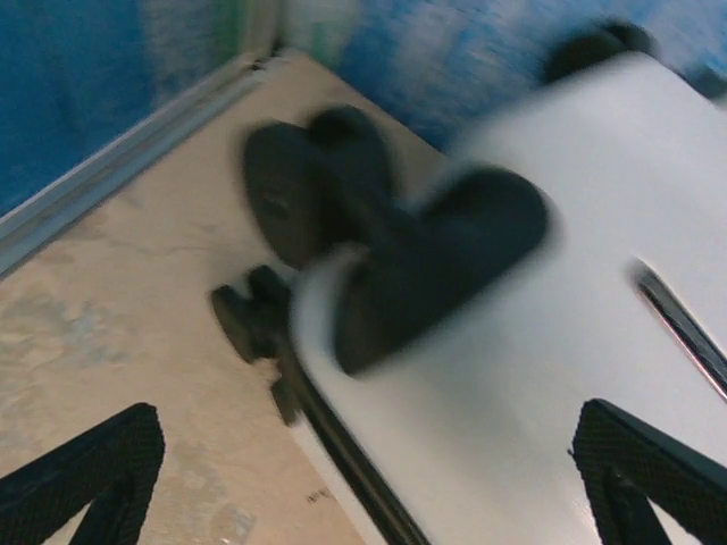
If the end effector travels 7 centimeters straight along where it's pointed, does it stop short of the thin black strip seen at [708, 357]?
no

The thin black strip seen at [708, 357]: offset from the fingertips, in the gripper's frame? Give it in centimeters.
Shift 11.8 centimeters right, 2.2 centimeters down and 5.3 centimeters forward.

